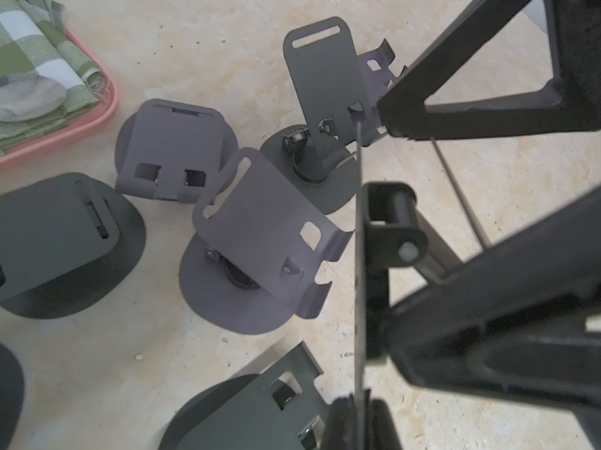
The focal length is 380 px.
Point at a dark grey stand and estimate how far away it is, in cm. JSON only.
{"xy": [55, 239], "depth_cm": 20.6}
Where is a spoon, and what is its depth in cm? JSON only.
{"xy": [14, 96], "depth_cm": 23.7}
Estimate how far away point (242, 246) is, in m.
0.193
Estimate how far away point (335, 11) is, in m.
0.439
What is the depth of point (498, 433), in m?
0.257
